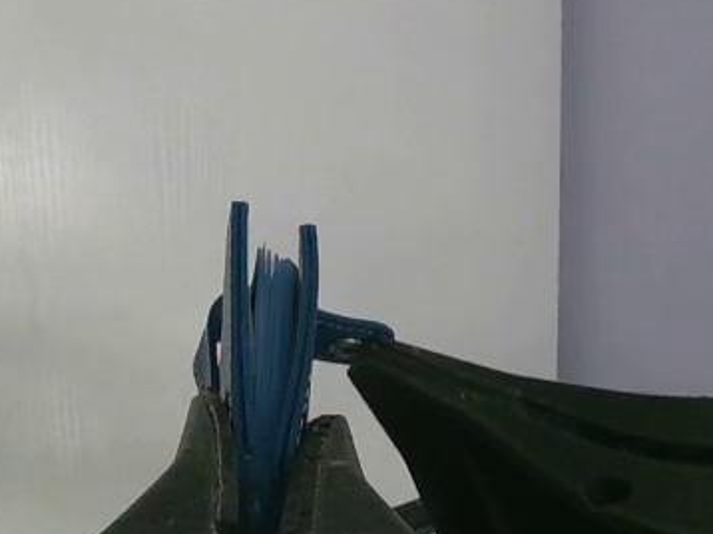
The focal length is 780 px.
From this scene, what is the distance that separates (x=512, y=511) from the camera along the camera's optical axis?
0.18 m

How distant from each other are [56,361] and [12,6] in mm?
167

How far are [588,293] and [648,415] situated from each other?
0.65m

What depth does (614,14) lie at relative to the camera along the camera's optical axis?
779 millimetres

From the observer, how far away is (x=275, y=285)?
0.14 meters

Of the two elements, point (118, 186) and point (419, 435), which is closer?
point (419, 435)

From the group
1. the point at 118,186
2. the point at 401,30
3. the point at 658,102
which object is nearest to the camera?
the point at 118,186

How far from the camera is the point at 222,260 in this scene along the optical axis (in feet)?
1.50

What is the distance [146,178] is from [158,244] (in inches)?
1.39

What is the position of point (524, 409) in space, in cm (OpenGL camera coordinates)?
(3.8, -3.3, -17.7)

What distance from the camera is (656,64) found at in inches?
29.63

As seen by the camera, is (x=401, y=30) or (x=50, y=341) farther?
(x=401, y=30)

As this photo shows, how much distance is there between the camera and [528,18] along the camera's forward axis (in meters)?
0.73

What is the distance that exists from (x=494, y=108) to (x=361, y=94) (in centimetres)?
17.7

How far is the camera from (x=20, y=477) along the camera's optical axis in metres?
0.36

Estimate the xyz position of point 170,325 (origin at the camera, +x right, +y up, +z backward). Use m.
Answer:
(-0.103, -0.033, -0.427)

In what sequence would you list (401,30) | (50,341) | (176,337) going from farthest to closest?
(401,30) > (176,337) > (50,341)

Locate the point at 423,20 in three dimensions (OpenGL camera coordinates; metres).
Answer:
(0.050, 0.186, -0.610)

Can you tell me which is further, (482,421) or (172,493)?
(482,421)

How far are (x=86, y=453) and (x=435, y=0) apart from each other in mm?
429

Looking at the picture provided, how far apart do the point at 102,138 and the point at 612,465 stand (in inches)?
12.57

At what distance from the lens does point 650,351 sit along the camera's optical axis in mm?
753

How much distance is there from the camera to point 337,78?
1.750 ft
